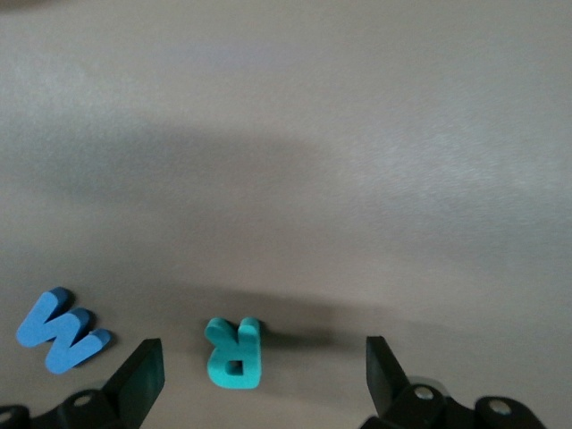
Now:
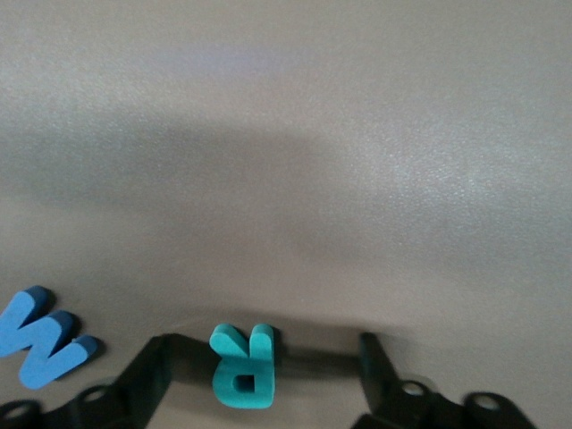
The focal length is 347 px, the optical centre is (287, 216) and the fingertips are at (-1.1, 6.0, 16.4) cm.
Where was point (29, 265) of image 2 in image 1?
[52, 270]
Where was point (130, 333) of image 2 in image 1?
[137, 327]
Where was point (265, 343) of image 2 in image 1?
[252, 333]
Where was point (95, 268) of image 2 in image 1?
[107, 272]
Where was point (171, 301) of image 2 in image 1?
[172, 298]
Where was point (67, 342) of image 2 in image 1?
[85, 334]
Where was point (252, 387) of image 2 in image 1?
[241, 370]
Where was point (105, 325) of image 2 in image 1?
[117, 320]
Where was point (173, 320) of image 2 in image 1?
[174, 314]
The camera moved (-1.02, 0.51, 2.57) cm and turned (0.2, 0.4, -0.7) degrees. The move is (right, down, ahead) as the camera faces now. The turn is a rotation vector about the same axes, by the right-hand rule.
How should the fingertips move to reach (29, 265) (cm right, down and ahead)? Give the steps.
Match in image 1: (52, 270)
Lens distortion: small
Corrected for the turn = (52, 270) rotated by (-0.2, -0.4, 0.7) degrees = (48, 269)
Parallax in x = 48 - 29 = 19 px
Pixels from centre = 48 - 287 = -239 px
Depth = (focal length · move right - pixels from centre · move ahead) / parallax = (347 · (-1.02) - (-239) · 2.57) / 19 = (-353.94 - (-614.23)) / 19 = 260.29 / 19 = 13.7 cm
Right of the camera = (x - centre x) · depth / focal length = (29 - 287) · 13.7 / 347 = -10.2 cm
Down from the camera = (y - centre y) · depth / focal length = (265 - 216) · 13.7 / 347 = 1.9 cm
Offset = (right, down, depth) - fingertips = (-10.2, 1.9, 13.7) - (-1.1, 6.0, 16.4) = (-9.1, -4.1, -2.7) cm
Between the fingers? no
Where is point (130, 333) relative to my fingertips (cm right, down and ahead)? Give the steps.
Match in image 1: (137, 327)
Lens distortion: small
Corrected for the turn = (137, 327) rotated by (-0.2, -0.4, 0.7) degrees = (133, 327)
Parallax in y = 327 - 333 = -6 px, too small to triangulate
Estimated depth ≈ 14.8 cm
Right of the camera ≈ -6.8 cm
Down from the camera ≈ 5.1 cm
Offset = (right, down, depth) - fingertips = (-6.8, 5.1, 14.8) - (-1.1, 6.0, 16.4) = (-5.7, -0.9, -1.6) cm
Between the fingers? no
